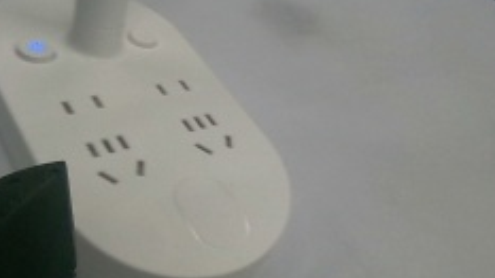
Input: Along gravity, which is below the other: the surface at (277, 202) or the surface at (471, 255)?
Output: surface at (471, 255)
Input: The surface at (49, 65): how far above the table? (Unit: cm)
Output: 3.2
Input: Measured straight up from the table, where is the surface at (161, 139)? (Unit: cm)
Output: 3.2
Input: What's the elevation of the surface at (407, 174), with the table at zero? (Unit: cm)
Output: 0.0
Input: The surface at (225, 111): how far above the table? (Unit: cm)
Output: 3.2
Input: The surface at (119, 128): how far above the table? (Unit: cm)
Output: 3.2
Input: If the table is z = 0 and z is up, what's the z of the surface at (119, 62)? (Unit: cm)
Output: 3.2
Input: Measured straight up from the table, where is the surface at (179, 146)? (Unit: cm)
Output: 3.2
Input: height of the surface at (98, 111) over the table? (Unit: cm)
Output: 3.2
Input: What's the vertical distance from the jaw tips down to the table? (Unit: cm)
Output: 9.7
